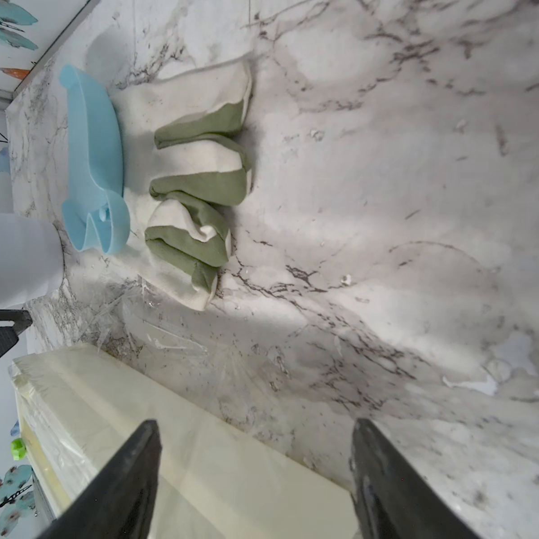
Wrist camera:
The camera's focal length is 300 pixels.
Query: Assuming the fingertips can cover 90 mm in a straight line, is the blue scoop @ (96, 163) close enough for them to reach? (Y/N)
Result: N
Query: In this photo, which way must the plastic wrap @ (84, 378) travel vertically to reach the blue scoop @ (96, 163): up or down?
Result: Up
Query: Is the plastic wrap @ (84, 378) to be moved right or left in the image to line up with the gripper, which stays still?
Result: Right
